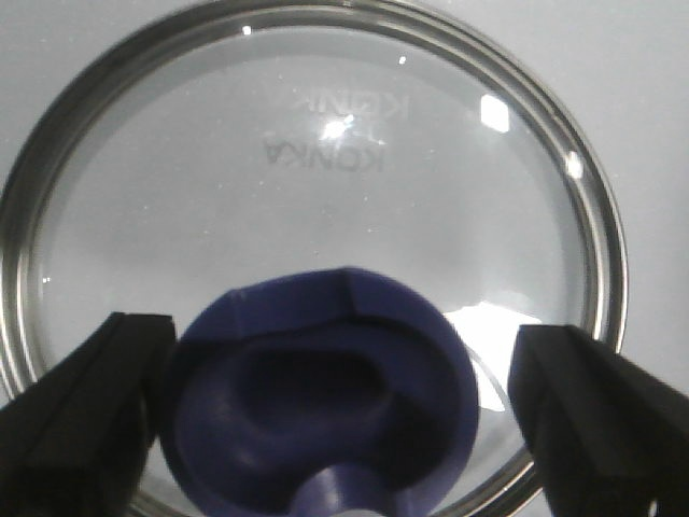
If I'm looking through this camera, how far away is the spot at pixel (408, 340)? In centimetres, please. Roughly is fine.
10 cm from the camera.
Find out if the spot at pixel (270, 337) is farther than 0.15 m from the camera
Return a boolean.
false
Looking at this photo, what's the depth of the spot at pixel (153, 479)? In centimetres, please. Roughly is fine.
Looks like 17 cm.
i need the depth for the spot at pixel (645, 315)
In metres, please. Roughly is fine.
It's roughly 0.16 m from the lens.
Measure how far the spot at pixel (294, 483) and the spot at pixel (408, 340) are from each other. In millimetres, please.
About 36 mm.
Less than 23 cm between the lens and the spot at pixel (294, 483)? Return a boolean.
true
